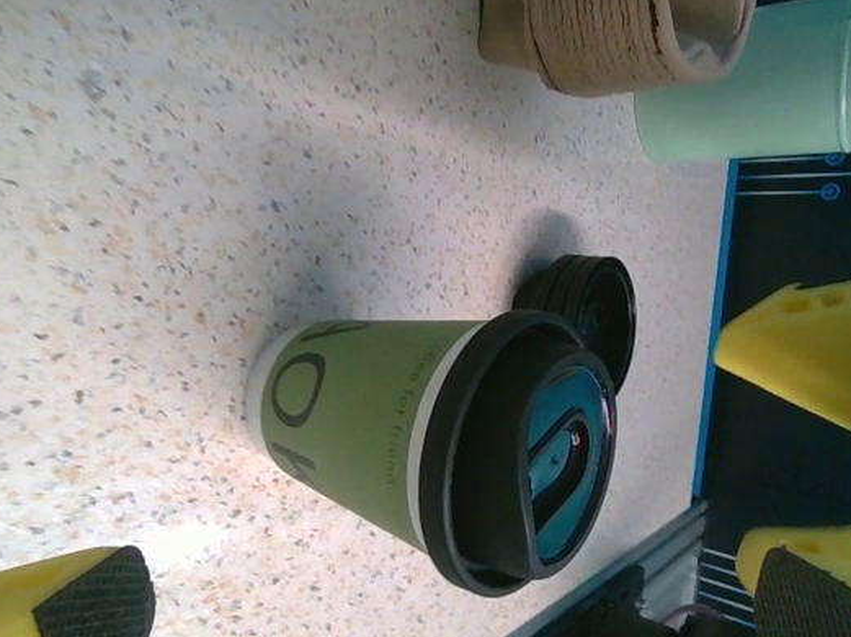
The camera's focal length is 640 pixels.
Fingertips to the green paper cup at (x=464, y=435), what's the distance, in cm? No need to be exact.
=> 8 cm.
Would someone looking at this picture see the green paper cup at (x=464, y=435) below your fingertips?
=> No.
